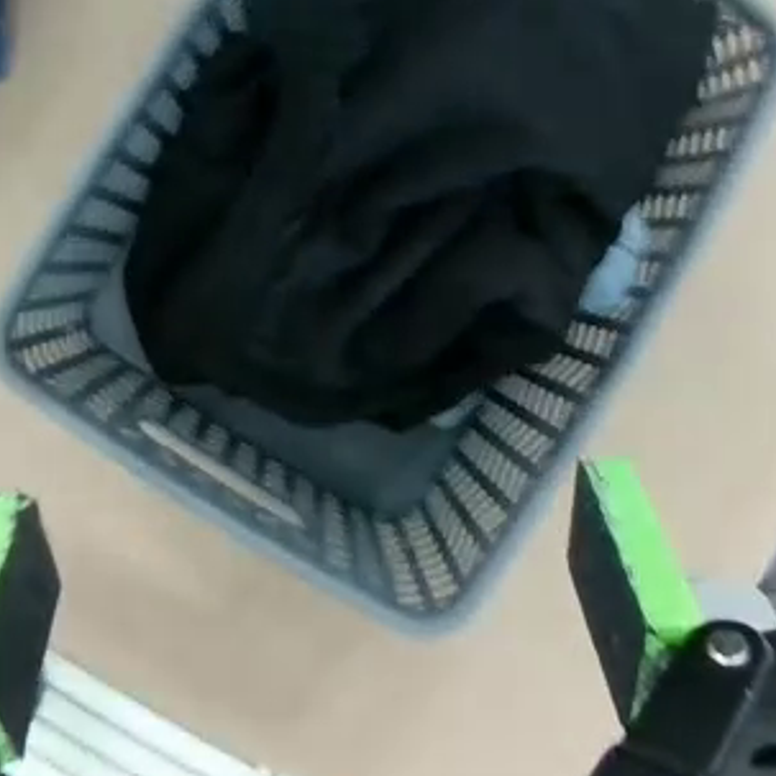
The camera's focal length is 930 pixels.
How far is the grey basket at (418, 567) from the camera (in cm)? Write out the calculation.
True size ≈ 22.0 cm
Edges: (171, 49), (628, 352)
Size in pixels = sqrt((628 - 171)^2 + (352 - 49)^2) = 548 px
Distance = focal length * true size / size in pixels = 930 * 22.0 / 548 = 37.3 cm
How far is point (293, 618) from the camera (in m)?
0.479
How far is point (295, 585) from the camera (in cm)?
47.9
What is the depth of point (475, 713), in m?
0.486
